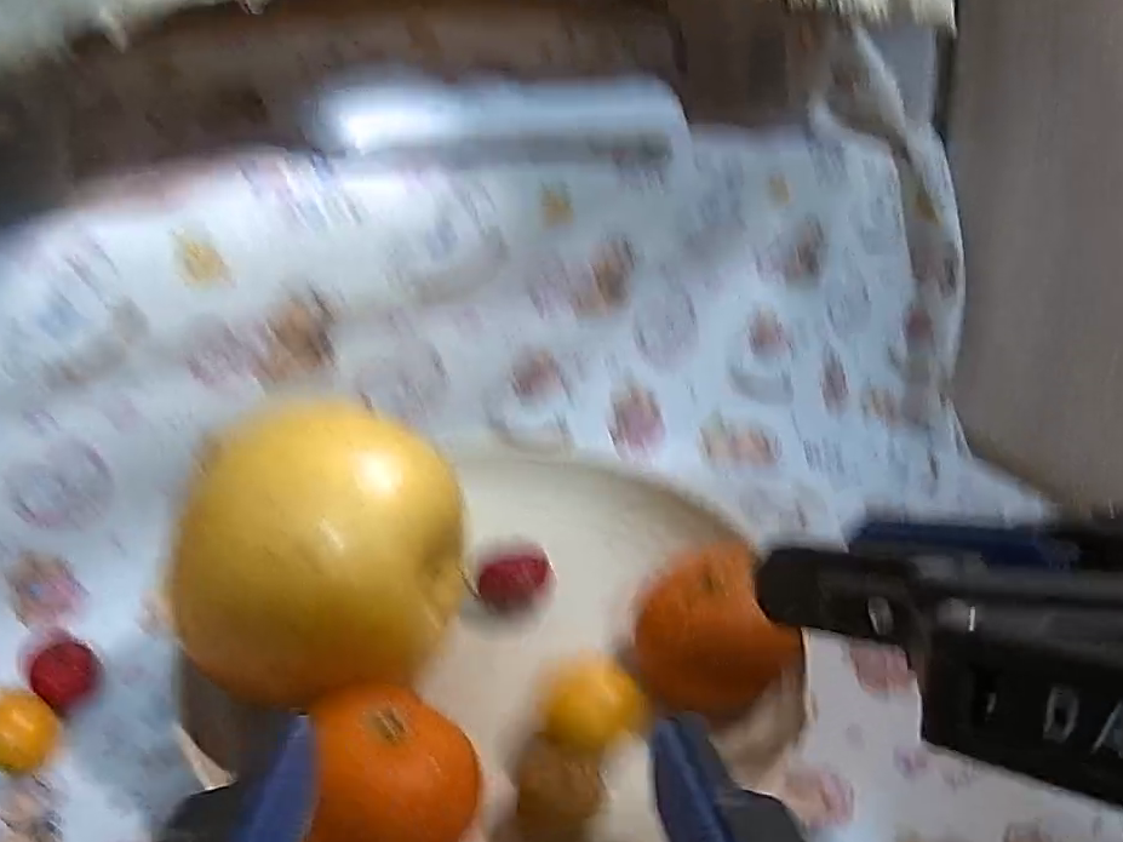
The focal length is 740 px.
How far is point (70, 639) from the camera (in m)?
0.23
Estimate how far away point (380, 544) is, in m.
0.18
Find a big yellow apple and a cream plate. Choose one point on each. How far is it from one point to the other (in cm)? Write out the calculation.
Big yellow apple: pixel (322, 525), depth ≈ 17.4 cm
Cream plate: pixel (605, 525), depth ≈ 28.6 cm
Gap across the image ≈ 8.6 cm
Depth gap = 28.6 − 17.4 = 11.2 cm
Straight-line distance = √(gap across the image² + depth gap²) = √(8.6² + 11.2²) = 14.1 cm
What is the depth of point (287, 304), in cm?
23.6
